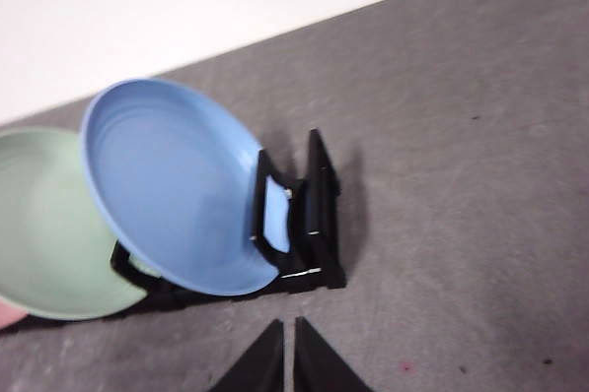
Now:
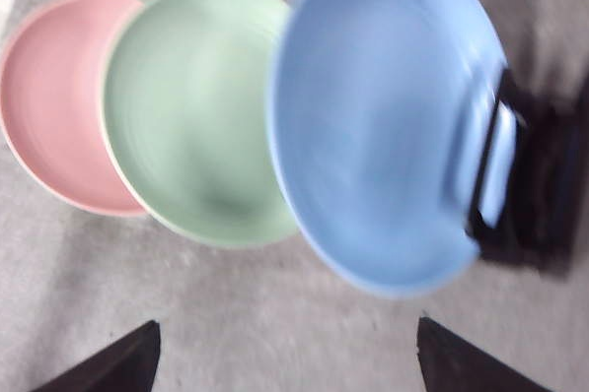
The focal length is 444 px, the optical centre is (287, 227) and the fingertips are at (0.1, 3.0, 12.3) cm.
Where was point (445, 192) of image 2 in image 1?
[246, 240]
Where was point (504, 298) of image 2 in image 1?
[308, 313]
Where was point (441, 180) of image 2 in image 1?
[242, 235]
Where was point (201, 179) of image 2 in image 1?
[54, 281]
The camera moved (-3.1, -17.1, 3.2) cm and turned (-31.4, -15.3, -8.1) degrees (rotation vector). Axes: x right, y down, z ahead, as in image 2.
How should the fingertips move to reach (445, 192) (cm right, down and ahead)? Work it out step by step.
In image 1: (246, 240)
Lens distortion: small
Corrected for the turn = (246, 240) rotated by (31.4, 15.3, 8.1) degrees = (389, -27)
Parallax in y = -27 - 192 = -219 px
Pixels from centre = -27 - 227 = -254 px
Depth = (focal length × move down - pixels from centre × move ahead) / parallax = (444 × (-17.1) - (-254) × 3.2) / (-219) = (-7592.4 - (-812.8)) / (-219) = -6779.6 / (-219) = 31.0 cm
Right of the camera = (x - centre x) × depth / focal length = (445 - 287) × 31.0 / 444 = 11.0 cm
Down from the camera = (y - centre y) × depth / focal length = (192 - 227) × 31.0 / 444 = -2.4 cm
From the fingertips = (right, down, depth) - fingertips = (11.0, -2.4, 31.0) - (0.1, 3.0, 12.3) = (10.9, -5.4, 18.7) cm
Between the fingers? no
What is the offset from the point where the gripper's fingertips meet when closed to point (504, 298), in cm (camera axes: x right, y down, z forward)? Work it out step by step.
In image 1: (308, 313)
Lens distortion: small
Corrected for the turn = (308, 313) rotated by (31.4, 15.3, 8.1) degrees = (443, 71)
Parallax in y = 71 - 298 = -227 px
Pixels from centre = 71 - 227 = -156 px
Depth = (focal length × move down - pixels from centre × move ahead) / parallax = (444 × (-17.1) - (-156) × 3.2) / (-227) = (-7592.4 - (-499.2)) / (-227) = -7093.2 / (-227) = 31.2 cm
Right of the camera = (x - centre x) × depth / focal length = (504 - 287) × 31.2 / 444 = 15.2 cm
Down from the camera = (y - centre y) × depth / focal length = (298 - 227) × 31.2 / 444 = 5.0 cm
From the fingertips = (right, down, depth) - fingertips = (15.2, 5.0, 31.2) - (0.1, 3.0, 12.3) = (15.1, 2.0, 18.9) cm
Between the fingers? no
